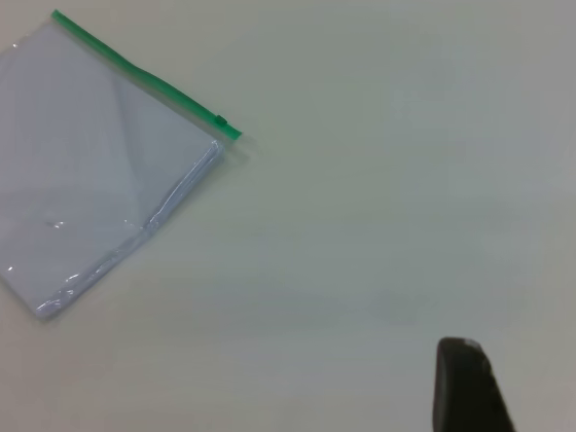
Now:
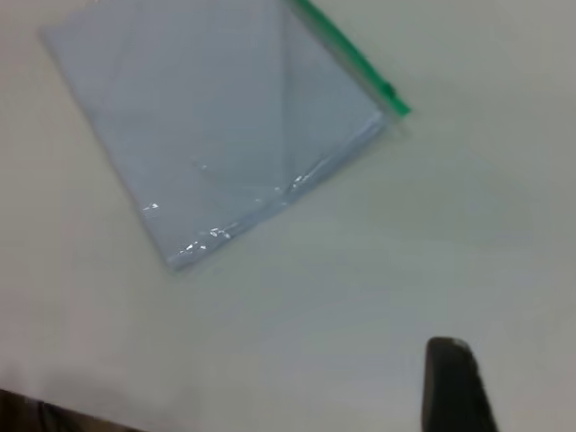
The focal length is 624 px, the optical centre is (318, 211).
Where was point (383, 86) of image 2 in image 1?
[214, 119]
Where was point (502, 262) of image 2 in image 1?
[345, 238]
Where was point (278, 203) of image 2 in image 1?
[137, 236]
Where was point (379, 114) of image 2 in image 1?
[214, 142]
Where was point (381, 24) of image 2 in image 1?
[203, 73]
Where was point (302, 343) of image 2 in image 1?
[183, 352]
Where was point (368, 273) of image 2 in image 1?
[232, 276]
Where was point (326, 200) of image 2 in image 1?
[182, 224]
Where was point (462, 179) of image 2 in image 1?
[298, 180]
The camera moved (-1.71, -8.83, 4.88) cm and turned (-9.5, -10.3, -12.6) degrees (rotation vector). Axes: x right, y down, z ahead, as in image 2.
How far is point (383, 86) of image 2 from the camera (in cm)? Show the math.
In image 1: (214, 119)
Lens distortion: small
Corrected for the turn = (214, 119) rotated by (9.5, 10.3, 12.6) degrees = (359, 3)
Disparity in y = 3 - 86 = -83 px
Pixels from centre = 3 - 211 = -208 px
Depth = (focal length * move down - pixels from centre * move ahead) / disparity = (624 * (-8.83) - (-208) * 4.88) / (-83) = (-5509.92 - (-1015.04)) / (-83) = -4494.88 / (-83) = 54.2 cm
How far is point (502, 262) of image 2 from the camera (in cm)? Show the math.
In image 1: (345, 238)
Lens distortion: small
Corrected for the turn = (345, 238) rotated by (9.5, 10.3, 12.6) degrees = (464, 152)
Disparity in y = 152 - 262 = -110 px
Pixels from centre = 152 - 211 = -59 px
Depth = (focal length * move down - pixels from centre * move ahead) / disparity = (624 * (-8.83) - (-59) * 4.88) / (-110) = (-5509.92 - (-287.92)) / (-110) = -5222 / (-110) = 47.5 cm
